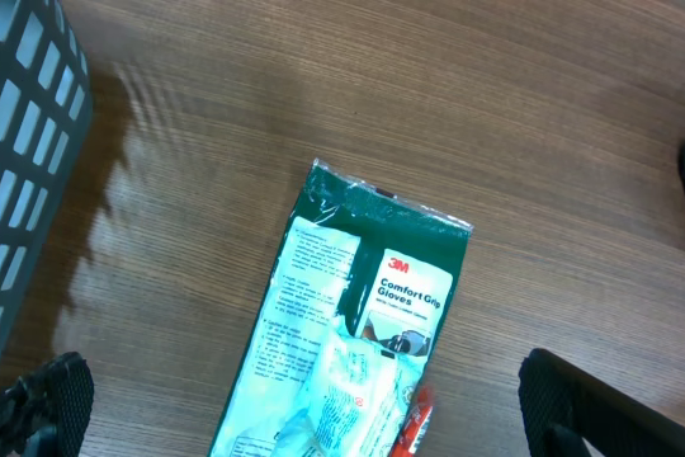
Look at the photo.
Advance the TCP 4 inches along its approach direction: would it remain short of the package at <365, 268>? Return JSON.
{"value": true}
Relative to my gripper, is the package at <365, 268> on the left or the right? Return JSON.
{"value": "right"}
